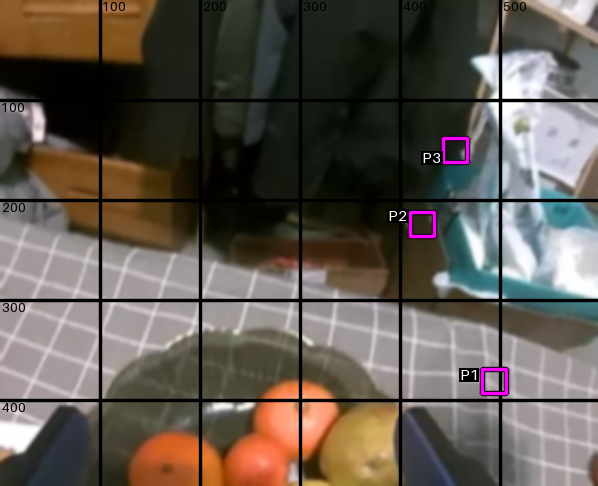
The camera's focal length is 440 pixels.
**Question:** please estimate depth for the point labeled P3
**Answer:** 0.672 m

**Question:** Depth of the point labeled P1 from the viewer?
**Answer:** 0.379 m

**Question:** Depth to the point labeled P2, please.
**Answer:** 0.711 m

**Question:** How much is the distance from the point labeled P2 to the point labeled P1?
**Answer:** 0.368 m

